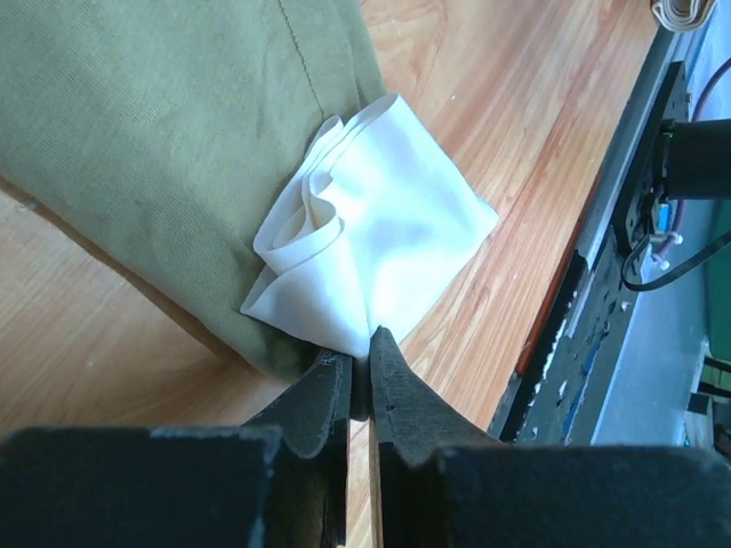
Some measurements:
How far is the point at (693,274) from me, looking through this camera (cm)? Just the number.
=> 61.4
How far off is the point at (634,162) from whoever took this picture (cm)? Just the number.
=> 37.9
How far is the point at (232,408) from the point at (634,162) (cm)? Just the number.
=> 36.7
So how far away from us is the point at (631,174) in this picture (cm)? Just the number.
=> 37.4
